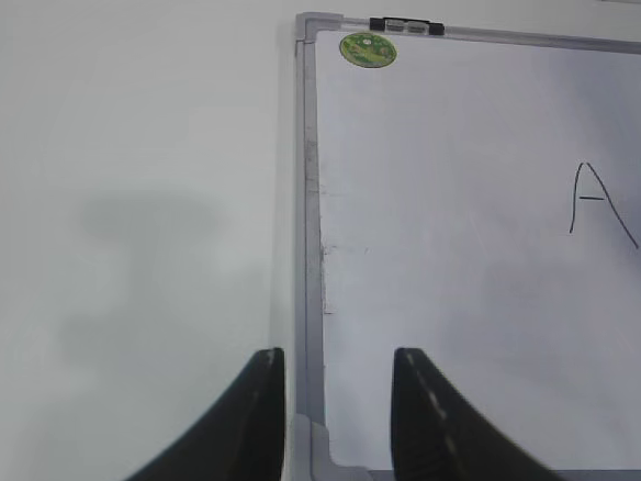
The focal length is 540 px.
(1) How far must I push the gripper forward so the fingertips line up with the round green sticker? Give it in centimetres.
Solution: 40.9 cm.
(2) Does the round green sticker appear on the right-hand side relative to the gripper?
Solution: yes
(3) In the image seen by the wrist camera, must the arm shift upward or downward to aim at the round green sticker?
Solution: Go up to aim at the round green sticker.
